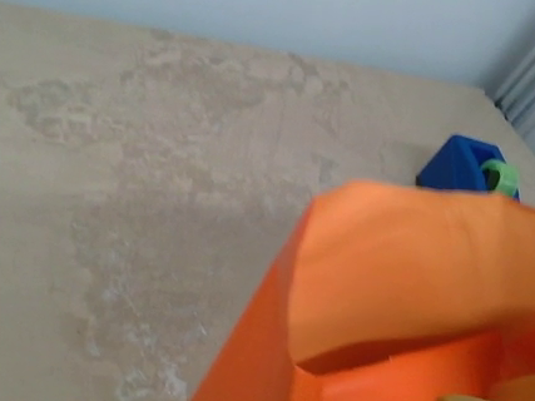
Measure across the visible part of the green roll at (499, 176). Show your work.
Real size ~ 3.1 cm
Opposite edges: (483, 172), (517, 182)
Size in the image = sqrt((517 - 483)**2 + (182 - 172)**2) = 35 px
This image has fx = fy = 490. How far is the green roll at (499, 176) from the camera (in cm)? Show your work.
Distance from the camera = focal length * real size / size in the image = 490 * 3.1 / 35 = 43.4 cm
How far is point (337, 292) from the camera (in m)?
0.143
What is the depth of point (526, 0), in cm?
72.8
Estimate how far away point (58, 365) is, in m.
0.277
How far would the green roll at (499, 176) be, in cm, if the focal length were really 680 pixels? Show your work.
Distance from the camera = focal length * real size / size in the image = 680 * 3.1 / 35 = 60.2 cm
